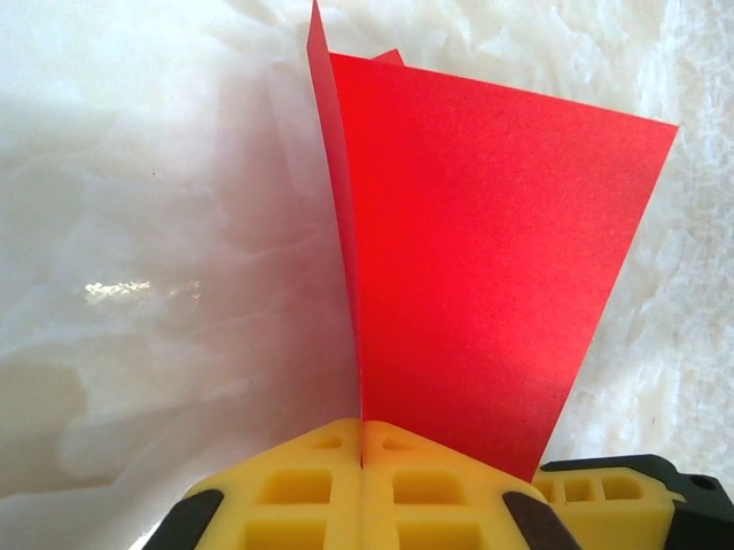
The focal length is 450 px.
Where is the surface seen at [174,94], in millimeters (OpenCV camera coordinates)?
(-38, -38, 93)

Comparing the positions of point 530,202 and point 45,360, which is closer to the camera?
point 45,360

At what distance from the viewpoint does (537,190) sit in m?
0.106

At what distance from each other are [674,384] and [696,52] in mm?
215

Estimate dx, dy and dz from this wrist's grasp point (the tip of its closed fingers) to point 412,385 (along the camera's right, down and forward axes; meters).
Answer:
(0.013, -0.007, 0.022)

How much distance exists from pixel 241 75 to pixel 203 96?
0.011m

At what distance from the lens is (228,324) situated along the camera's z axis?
0.333ft

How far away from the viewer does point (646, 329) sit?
0.251 meters

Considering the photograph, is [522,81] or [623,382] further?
[623,382]

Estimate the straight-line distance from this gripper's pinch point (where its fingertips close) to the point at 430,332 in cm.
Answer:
3.3

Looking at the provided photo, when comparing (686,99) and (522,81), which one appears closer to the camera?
(522,81)

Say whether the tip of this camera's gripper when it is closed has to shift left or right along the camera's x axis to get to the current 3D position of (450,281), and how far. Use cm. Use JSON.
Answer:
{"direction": "right", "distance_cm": 2.1}

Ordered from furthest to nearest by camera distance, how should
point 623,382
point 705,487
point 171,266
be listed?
point 623,382 → point 705,487 → point 171,266

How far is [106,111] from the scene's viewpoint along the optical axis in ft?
0.279

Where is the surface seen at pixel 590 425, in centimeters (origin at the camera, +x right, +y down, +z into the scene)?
(10.9, 6.9, 21.1)

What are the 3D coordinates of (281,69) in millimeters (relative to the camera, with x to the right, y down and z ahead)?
(-19, -50, 108)

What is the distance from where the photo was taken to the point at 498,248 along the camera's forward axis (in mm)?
109

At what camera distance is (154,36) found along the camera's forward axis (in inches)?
3.54

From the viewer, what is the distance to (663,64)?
10.12 inches

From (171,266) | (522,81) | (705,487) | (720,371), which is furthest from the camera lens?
(720,371)

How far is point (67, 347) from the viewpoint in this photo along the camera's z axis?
8.2 cm

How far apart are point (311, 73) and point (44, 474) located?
0.103m

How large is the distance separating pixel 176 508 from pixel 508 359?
0.277 ft

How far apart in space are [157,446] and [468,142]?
0.094 meters

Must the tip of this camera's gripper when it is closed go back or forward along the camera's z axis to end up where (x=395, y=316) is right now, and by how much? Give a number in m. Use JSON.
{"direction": "forward", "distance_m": 0.018}

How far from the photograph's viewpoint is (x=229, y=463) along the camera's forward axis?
102mm
